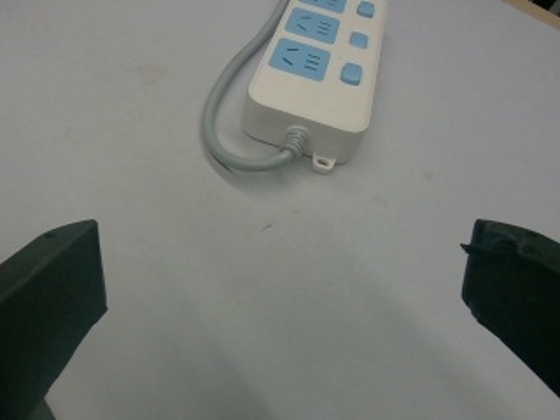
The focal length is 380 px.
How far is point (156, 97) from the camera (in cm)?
24.0
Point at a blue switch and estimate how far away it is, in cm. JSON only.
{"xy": [352, 74], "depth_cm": 22.8}
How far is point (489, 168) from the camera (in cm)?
24.4
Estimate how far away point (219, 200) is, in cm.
20.2
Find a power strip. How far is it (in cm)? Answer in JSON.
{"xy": [310, 91], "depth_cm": 21.8}
